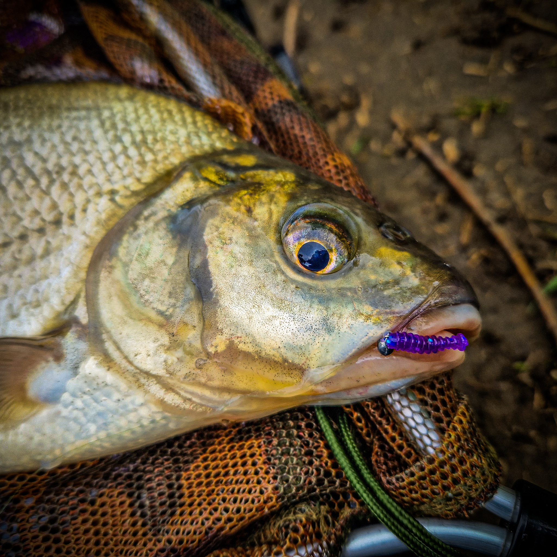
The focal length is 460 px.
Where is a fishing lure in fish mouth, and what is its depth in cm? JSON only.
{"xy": [419, 343], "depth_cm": 13.1}
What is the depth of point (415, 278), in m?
0.14
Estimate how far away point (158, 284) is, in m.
0.14
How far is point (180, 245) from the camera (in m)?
0.14
